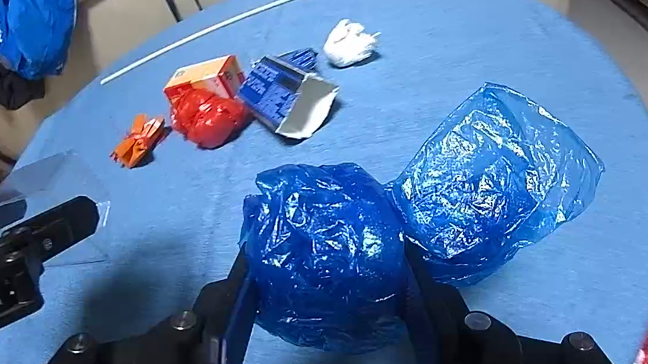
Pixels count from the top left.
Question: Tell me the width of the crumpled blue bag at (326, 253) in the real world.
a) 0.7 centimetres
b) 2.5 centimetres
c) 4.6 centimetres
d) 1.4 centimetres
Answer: c)

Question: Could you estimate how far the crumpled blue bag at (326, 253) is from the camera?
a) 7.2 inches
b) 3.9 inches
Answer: b)

